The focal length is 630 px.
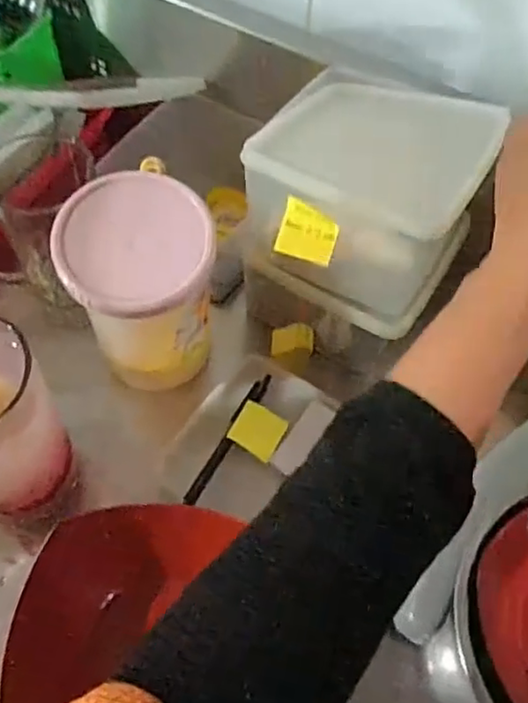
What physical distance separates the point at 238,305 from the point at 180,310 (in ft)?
0.481

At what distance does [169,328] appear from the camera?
447mm

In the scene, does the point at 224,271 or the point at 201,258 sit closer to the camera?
the point at 201,258

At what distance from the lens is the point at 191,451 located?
0.489 metres

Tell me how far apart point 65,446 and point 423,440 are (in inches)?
10.57

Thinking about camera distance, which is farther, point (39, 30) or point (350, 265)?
point (39, 30)

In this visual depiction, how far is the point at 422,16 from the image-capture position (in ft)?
1.550

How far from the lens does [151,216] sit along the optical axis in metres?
0.406

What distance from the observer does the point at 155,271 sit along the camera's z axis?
1.306 ft

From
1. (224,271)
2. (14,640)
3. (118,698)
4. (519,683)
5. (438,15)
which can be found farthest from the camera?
(224,271)

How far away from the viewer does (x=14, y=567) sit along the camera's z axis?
1.454ft

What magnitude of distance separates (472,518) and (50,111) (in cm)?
45.0

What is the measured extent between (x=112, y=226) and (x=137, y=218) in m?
0.017

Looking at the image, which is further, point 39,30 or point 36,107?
point 39,30

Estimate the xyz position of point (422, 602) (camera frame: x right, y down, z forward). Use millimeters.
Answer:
(104, 164, 409)

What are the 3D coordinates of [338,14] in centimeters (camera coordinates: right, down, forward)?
(5.8, -26.2, 49.5)

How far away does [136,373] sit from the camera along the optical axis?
49.4cm

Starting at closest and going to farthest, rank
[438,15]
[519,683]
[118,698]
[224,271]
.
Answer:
1. [118,698]
2. [519,683]
3. [438,15]
4. [224,271]

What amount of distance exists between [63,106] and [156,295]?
0.243 meters

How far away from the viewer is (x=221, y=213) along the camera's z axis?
0.601 m

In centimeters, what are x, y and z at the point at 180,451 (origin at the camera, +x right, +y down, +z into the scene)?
(-6.5, 7.8, 48.6)

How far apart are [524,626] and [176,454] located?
0.899ft

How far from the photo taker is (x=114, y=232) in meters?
0.404
